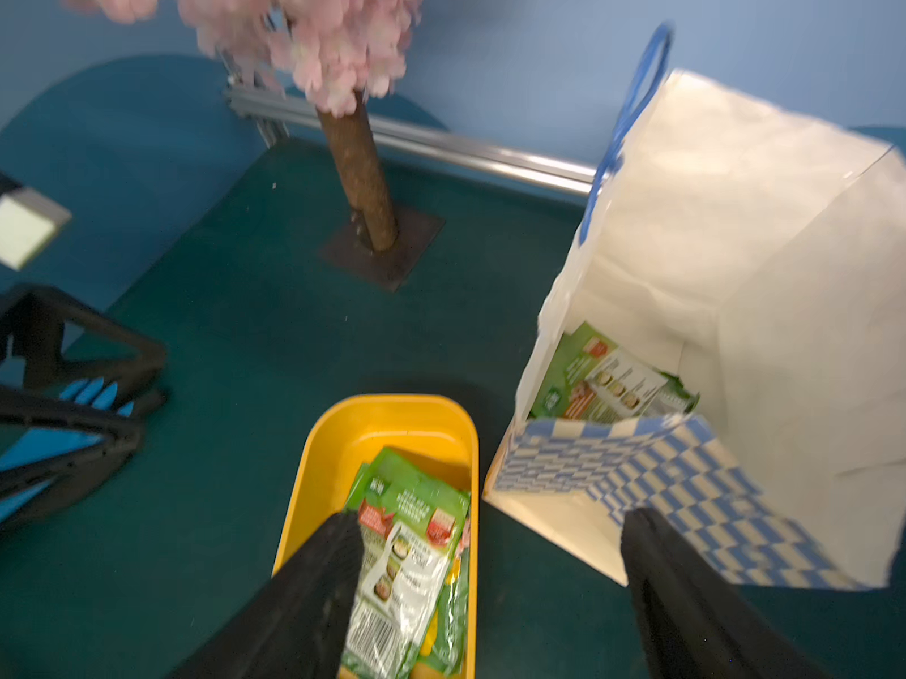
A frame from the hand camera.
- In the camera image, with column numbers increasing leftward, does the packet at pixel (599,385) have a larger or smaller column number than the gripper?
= smaller
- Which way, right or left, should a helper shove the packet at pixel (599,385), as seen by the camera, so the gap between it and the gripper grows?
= right
